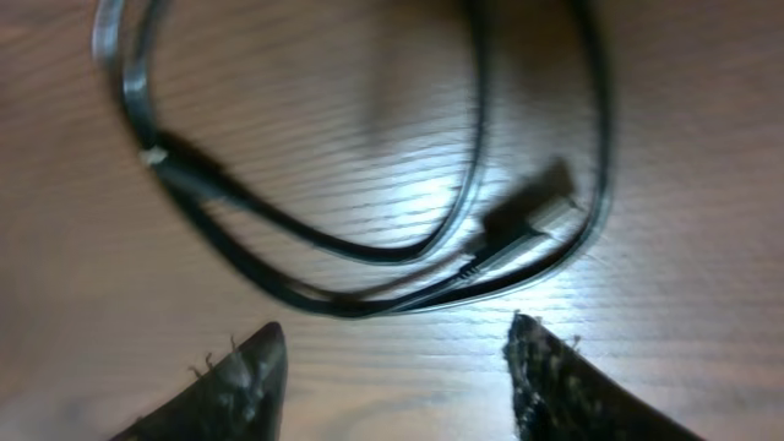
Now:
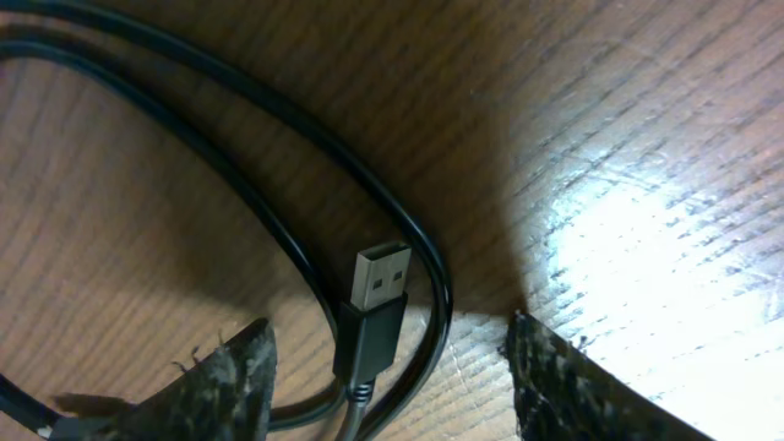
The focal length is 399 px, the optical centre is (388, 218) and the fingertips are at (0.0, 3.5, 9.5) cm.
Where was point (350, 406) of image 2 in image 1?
[452, 278]
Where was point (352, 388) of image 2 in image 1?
[474, 269]
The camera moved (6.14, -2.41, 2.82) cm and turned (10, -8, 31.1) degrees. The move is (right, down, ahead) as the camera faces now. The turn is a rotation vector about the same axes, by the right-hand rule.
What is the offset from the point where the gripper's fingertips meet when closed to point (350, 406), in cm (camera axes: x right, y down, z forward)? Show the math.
Same point in image 1: (452, 278)
Lens distortion: small
With the camera's turn undone = (452, 278) rotated by (-10, 8, -31.1) degrees = (555, 291)
Disparity in x = 555 - 350 = 205 px
Pixels from centre = 555 - 388 = 167 px
Depth = (focal length · move right - pixels from centre · move ahead) / disparity = (399 · 6.14 - 167 · 2.82) / 205 = (2449.86 - 470.94) / 205 = 1978.92 / 205 = 9.7 cm
Right of the camera = (x - centre x) · depth / focal length = (350 - 388) · 9.7 / 399 = -0.9 cm
Down from the camera = (y - centre y) · depth / focal length = (406 - 218) · 9.7 / 399 = 4.6 cm
From the fingertips = (right, down, depth) - fingertips = (-0.9, 4.6, 9.7) - (0.0, 3.5, 9.5) = (-0.9, 1.1, 0.2) cm
Is that point where the fingertips would close? maybe
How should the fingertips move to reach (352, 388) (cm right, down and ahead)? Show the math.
Same point in image 1: (474, 269)
Lens distortion: small
With the camera's turn undone = (474, 269) rotated by (-10, 8, -31.1) degrees = (570, 270)
Disparity in x = 570 - 352 = 218 px
Pixels from centre = 570 - 388 = 182 px
Depth = (focal length · move right - pixels from centre · move ahead) / disparity = (399 · 6.14 - 182 · 2.82) / 218 = (2449.86 - 513.24) / 218 = 1936.62 / 218 = 8.9 cm
Right of the camera = (x - centre x) · depth / focal length = (352 - 388) · 8.9 / 399 = -0.8 cm
Down from the camera = (y - centre y) · depth / focal length = (388 - 218) · 8.9 / 399 = 3.8 cm
From the fingertips = (right, down, depth) - fingertips = (-0.8, 3.8, 8.9) - (0.0, 3.5, 9.5) = (-0.8, 0.3, -0.6) cm
Is that point where the fingertips would close? yes
